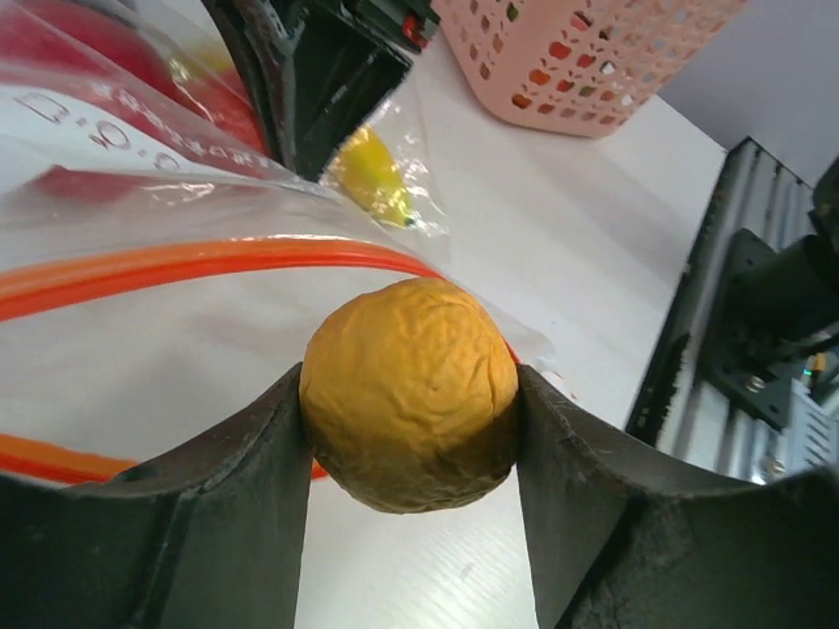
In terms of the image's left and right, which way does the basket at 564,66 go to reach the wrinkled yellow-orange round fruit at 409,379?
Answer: Left
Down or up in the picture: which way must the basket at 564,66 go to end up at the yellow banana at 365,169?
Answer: Down
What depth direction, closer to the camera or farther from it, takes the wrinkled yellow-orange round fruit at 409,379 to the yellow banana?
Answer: Farther
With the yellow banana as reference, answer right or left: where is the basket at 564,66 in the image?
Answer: Right
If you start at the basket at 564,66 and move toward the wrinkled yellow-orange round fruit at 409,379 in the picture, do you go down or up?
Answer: Down
